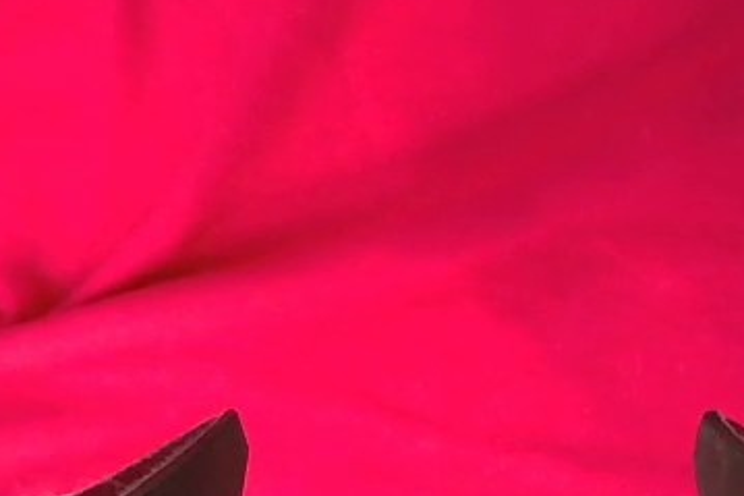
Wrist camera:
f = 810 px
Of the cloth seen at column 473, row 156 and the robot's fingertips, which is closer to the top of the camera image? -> the cloth seen at column 473, row 156
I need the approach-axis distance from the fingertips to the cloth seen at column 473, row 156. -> 75 millimetres
